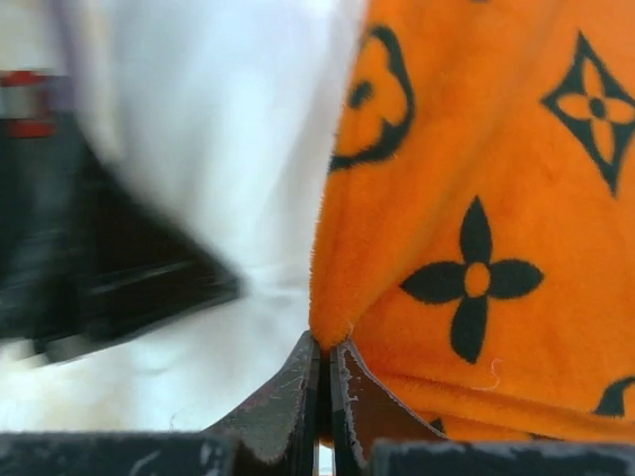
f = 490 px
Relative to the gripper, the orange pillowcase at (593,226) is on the right.
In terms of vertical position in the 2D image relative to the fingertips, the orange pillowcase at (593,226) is further up.
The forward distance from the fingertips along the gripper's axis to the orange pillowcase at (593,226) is 9 cm.
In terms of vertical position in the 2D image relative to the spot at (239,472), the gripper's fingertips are further up.
